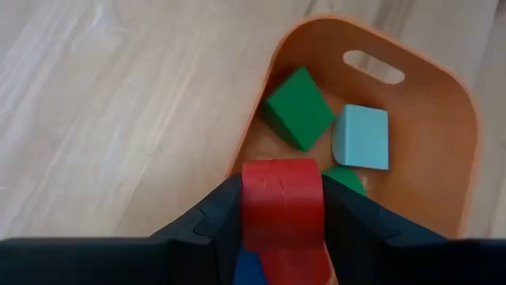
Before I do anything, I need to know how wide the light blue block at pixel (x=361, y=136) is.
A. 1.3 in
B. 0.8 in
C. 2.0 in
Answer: A.
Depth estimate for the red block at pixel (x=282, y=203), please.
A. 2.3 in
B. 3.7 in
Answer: B.
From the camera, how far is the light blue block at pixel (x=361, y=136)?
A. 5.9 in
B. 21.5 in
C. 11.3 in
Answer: A.
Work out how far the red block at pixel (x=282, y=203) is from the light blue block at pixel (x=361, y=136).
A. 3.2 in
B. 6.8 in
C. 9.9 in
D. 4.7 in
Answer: A.
